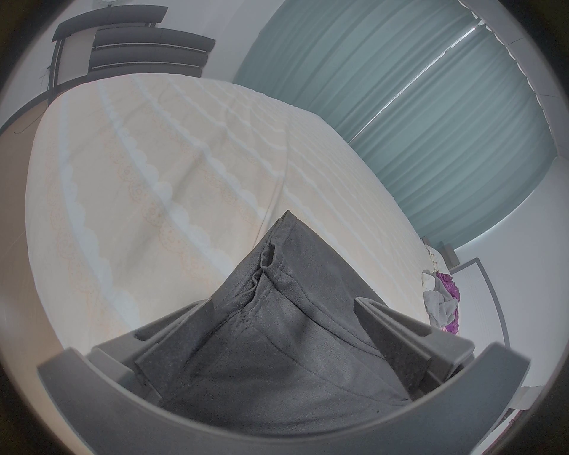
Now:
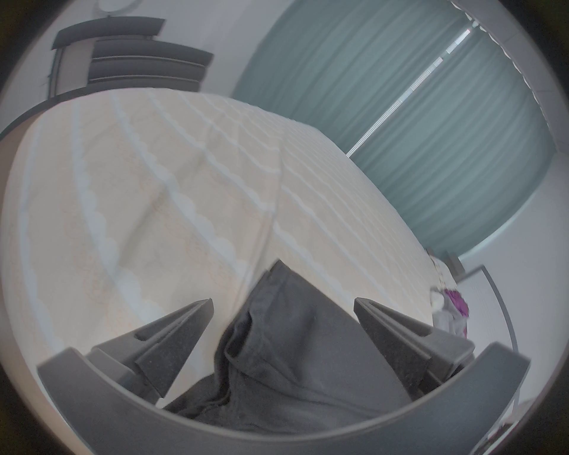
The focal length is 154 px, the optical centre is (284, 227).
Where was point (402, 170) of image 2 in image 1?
[401, 159]
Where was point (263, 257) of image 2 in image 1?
[277, 208]
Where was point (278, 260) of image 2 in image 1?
[288, 211]
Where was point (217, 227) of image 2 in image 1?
[242, 183]
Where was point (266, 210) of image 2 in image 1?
[278, 176]
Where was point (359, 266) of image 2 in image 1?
[353, 231]
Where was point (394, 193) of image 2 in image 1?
[392, 182]
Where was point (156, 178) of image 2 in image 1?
[192, 145]
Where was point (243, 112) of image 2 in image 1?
[251, 98]
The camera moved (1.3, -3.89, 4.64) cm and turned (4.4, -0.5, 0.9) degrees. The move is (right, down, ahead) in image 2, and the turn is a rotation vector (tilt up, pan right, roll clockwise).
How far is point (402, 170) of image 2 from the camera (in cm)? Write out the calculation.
Match in image 1: (401, 159)
Lens distortion: too large to triangulate
Depth by eye: about 112.2 cm
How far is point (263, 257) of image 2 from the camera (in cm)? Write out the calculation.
Match in image 1: (277, 208)
Lens distortion: small
Corrected for the turn = (277, 208) rotated by (-4.4, 0.5, -0.9) degrees = (278, 220)
Shift in y = 220 - 257 = -37 px
Pixels from centre = 220 - 227 = -7 px
Depth = (focal length * move down - pixels from centre * move ahead) / shift = (154 * (-3.89) - (-7) * 4.64) / (-37) = (-599.06 - (-32.48)) / (-37) = -566.58 / (-37) = 15.3 cm
